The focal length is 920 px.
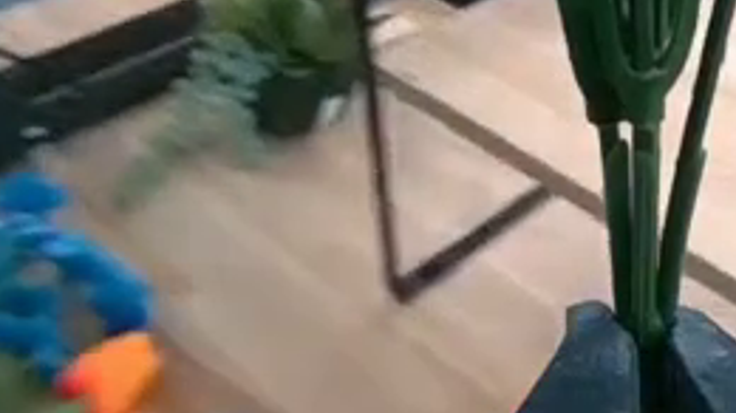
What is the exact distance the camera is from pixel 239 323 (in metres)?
0.500

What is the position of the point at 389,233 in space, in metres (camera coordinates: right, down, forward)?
(0.013, 0.013, 0.468)

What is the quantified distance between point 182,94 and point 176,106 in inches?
0.65

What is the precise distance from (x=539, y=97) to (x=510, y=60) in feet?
0.096

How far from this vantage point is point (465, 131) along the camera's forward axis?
0.373 metres

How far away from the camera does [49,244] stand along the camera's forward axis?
1.564 ft

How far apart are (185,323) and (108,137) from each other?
18.0cm

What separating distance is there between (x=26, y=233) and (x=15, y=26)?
0.311 metres

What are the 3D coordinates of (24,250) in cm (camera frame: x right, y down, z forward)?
(-15.6, 2.0, 47.5)

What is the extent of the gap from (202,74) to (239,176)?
66 millimetres

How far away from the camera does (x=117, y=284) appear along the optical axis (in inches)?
19.13

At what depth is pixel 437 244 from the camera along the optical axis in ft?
1.734

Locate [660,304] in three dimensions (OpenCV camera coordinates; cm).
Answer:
(3.2, 1.1, 9.7)

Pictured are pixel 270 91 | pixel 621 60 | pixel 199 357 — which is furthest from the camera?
pixel 270 91

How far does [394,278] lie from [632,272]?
0.401 meters

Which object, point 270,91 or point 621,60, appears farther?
point 270,91

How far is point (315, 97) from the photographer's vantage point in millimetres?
586

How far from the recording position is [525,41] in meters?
0.405

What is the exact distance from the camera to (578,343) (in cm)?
9.2

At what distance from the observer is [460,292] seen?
0.499 metres

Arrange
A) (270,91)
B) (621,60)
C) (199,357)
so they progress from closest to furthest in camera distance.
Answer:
1. (621,60)
2. (199,357)
3. (270,91)

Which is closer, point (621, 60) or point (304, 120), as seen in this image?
point (621, 60)

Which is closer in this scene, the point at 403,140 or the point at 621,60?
the point at 621,60
